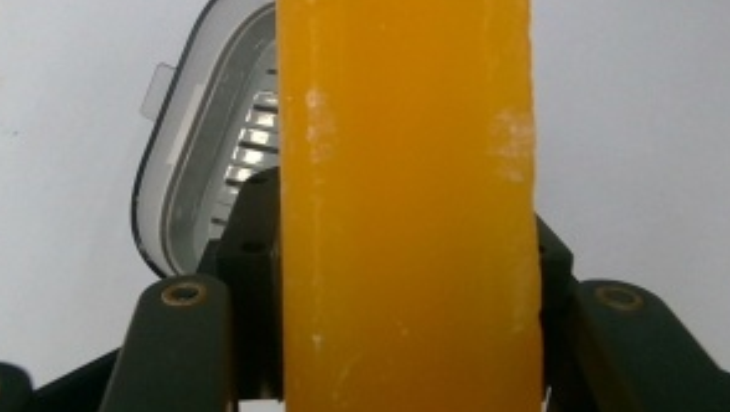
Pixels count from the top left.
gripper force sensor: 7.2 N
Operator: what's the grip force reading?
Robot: 7.2 N
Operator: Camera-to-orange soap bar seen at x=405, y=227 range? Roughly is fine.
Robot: 7 cm
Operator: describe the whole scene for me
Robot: A dark gripper has a translucent orange bar, likely soap, between its jaws, and the bar fills the middle of the view. Partly hidden behind it is a grey dish with rounded ends, a clear rim and a ridged, shiny inside. The background is a plain pale surface.
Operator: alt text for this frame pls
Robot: Orange bar in dark gripper, grey dish behind
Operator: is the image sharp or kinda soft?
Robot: a bit soft and low-res
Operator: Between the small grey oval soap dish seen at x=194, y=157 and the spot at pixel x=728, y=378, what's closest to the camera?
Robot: the spot at pixel x=728, y=378
